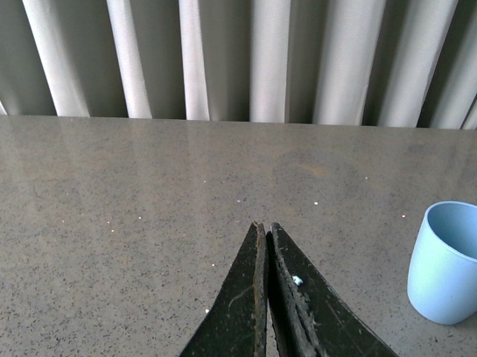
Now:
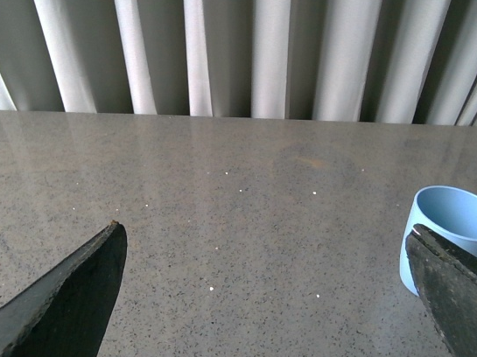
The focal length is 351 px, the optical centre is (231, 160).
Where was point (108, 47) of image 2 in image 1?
[100, 49]
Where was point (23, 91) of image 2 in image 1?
[13, 94]
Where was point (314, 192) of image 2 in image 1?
[316, 203]
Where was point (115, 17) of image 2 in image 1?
[107, 17]
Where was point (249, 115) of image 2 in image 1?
[247, 119]
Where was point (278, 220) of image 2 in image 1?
hidden
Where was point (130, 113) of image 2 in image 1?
[125, 117]
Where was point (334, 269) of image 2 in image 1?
[338, 289]
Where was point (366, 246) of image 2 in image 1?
[371, 262]
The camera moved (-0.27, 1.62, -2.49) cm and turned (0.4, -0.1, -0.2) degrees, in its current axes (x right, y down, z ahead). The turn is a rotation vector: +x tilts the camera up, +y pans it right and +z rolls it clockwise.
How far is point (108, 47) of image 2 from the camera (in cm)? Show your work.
Match in image 1: (100, 49)
Lens distortion: small
Corrected for the turn = (100, 49) rotated by (-0.4, 0.1, 0.2) degrees = (101, 51)
Parallax in x = 101 - 108 = -7 px, too small to triangulate
Depth by eye: about 70.0 cm
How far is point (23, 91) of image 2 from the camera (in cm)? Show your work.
Match in image 1: (13, 94)
Lens distortion: small
Corrected for the turn = (13, 94) rotated by (-0.4, 0.1, 0.2) degrees = (14, 96)
Parallax in x = 14 - 23 = -9 px, too small to triangulate
Depth by eye: about 73.6 cm
